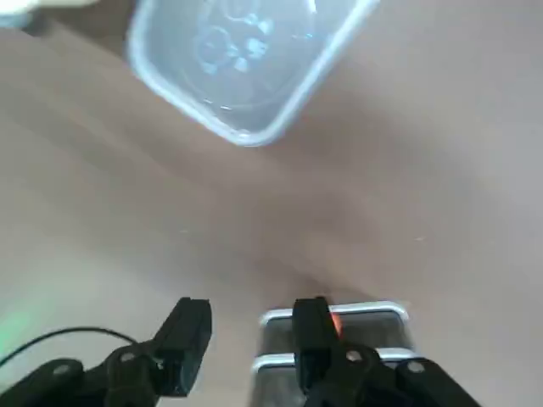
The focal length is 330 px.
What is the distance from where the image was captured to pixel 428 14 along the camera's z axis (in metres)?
0.183

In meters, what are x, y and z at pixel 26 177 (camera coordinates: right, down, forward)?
(-0.207, -0.025, 0.272)

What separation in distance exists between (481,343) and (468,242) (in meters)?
0.118

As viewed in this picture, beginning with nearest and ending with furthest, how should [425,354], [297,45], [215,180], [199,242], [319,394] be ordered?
1. [319,394]
2. [297,45]
3. [215,180]
4. [199,242]
5. [425,354]

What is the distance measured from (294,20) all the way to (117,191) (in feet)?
0.612

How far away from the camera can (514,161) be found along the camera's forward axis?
0.708 ft

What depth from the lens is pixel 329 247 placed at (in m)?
0.268

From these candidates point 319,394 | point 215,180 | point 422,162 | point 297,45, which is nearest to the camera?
point 319,394

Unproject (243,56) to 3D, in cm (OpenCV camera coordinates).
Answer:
(-2.0, -9.5, 20.5)

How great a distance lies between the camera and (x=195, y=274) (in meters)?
0.302

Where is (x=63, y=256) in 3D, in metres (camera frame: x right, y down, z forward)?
(-0.203, 0.048, 0.313)

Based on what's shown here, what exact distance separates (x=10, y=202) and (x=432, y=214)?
13.92 inches

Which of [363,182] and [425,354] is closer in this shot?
[363,182]

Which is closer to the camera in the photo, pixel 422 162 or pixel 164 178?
pixel 422 162

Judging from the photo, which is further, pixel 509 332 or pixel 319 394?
pixel 509 332

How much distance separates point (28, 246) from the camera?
31.2cm

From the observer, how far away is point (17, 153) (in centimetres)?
26.2

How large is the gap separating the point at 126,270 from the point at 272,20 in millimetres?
251

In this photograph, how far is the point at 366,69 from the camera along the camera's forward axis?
0.657 feet

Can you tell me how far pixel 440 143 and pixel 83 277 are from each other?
1.108 feet

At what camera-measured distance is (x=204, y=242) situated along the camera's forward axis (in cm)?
28.3

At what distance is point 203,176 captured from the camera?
0.251 m

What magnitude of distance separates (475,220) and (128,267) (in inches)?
11.73
